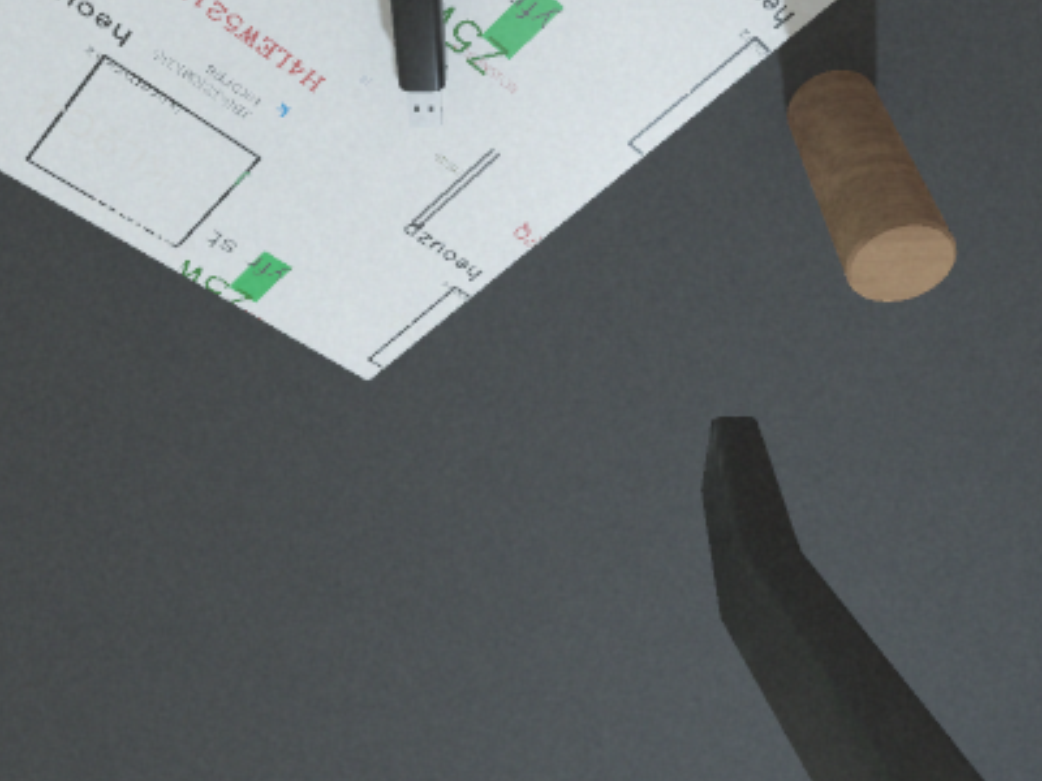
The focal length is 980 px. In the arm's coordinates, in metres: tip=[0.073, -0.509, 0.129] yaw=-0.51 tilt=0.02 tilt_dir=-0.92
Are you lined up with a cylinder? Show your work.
Cylinder: pixel (868, 188)
Going straight down, the gripper lands at: (396, 42)
Error right in the image ≈ 0.107 m
Error up in the image ≈ -0.028 m
Image right, in the arm's axes = (cos(yaw), sin(yaw)) = (cos(-0.51), sin(-0.51)) = (0.873, -0.488)
Image up, in the arm's axes = (-sin(yaw), cos(yaw)) = (0.488, 0.873)
Move = error right × image right + error up × image up = 0.107 × (0.873, -0.488) + (-0.028) × (0.488, 0.873) = (0.080, -0.077) m
Target = tip + move = (0.073, -0.509) + (0.080, -0.077) = (0.153, -0.586) m
Distance to move = √(0.080² + (-0.077)²) = 0.111 m
Lined up (within 0.02 m)? 0.111 ≥ 0.02, so no
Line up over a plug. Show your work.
Plug: pixel (418, 11)
Going straight down, the gripper lands at: (396, 42)
Error right in the image ≈ 0.006 m
Error up in the image ≈ 0.008 m
Image right, in the arm's axes = (cos(yaw), sin(yaw)) = (cos(-0.51), sin(-0.51)) = (0.873, -0.488)
Image up, in the arm's axes = (-sin(yaw), cos(yaw)) = (0.488, 0.873)
Move = error right × image right + error up × image up = 0.006 × (0.873, -0.488) + 0.008 × (0.488, 0.873) = (0.009, 0.004) m
Target = tip + move = (0.073, -0.509) + (0.009, 0.004) = (0.082, -0.505) m
Distance to move = √(0.009² + 0.004²) = 0.010 m
Lined up already (within 0.02 m)? 0.010 < 0.02, so yes
